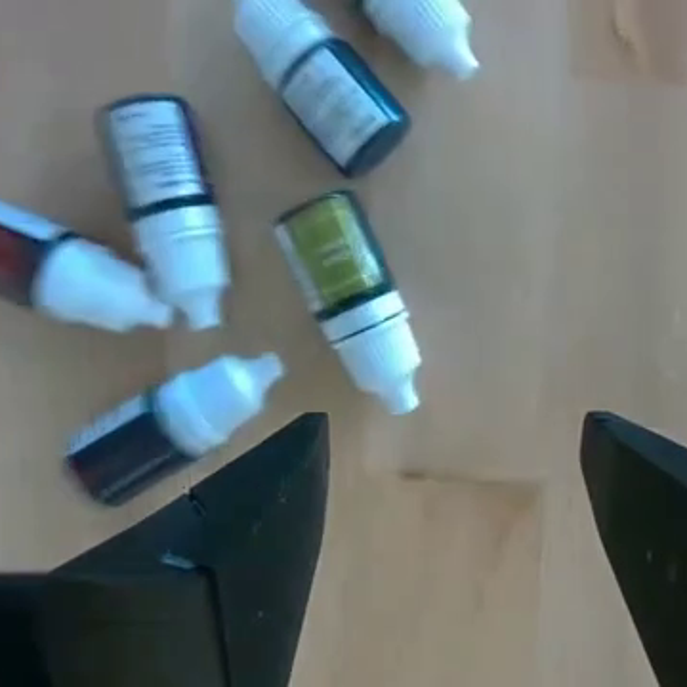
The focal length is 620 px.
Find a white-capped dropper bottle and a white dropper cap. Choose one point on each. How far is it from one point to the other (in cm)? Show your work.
White-capped dropper bottle: pixel (153, 436), depth ≈ 13.0 cm
White dropper cap: pixel (378, 353), depth ≈ 13.0 cm
Offset across the image ≈ 5.0 cm
Depth offset = 13.0 − 13.0 = 0.0 cm
Straight-line distance = √(offset across the image² + depth offset²) = √(5.0² + 0.0²) = 5.0 cm
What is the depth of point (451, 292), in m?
0.143
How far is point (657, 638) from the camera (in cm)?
8.4
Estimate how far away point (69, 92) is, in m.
0.140
